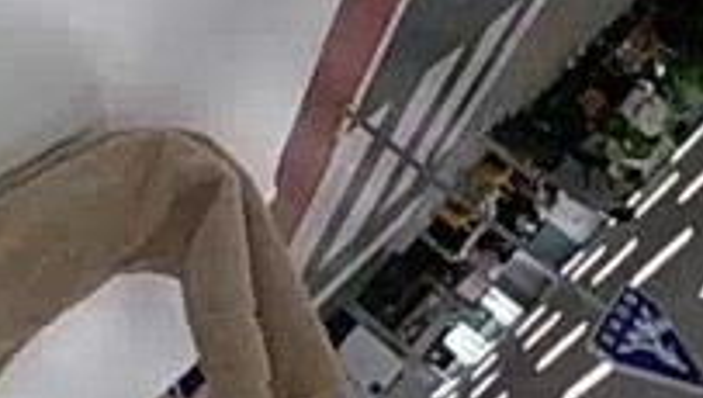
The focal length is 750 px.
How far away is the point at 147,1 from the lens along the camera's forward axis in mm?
351

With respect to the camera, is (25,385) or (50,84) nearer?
(50,84)

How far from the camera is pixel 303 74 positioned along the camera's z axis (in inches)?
23.21

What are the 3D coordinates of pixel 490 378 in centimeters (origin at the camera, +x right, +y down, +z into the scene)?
(173.9, 232.5, 1006.7)

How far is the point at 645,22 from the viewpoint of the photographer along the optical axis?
9454 millimetres

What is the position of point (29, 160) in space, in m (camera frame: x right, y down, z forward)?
(-0.160, -0.019, 0.354)

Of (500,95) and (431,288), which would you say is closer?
(500,95)

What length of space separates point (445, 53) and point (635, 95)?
507.0cm

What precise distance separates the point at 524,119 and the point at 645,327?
5.592 metres

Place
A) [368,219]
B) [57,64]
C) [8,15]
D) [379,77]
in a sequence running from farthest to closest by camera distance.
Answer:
[368,219]
[379,77]
[57,64]
[8,15]

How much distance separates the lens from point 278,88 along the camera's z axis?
0.563m

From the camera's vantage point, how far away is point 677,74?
9.619 meters

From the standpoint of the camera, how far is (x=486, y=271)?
9655 millimetres

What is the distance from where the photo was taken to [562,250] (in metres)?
10.407

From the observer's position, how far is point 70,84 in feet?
1.122

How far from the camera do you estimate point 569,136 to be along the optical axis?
880.8 centimetres

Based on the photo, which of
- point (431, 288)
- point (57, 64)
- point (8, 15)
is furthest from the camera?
point (431, 288)

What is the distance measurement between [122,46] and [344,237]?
239.58 inches

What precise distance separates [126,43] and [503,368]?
33.460 feet

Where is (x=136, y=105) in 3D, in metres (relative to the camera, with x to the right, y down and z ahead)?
(-0.120, -0.052, 0.407)

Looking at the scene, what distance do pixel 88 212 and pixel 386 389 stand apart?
872.2 centimetres

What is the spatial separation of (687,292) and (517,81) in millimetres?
2543

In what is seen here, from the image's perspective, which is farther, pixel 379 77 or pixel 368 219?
pixel 368 219
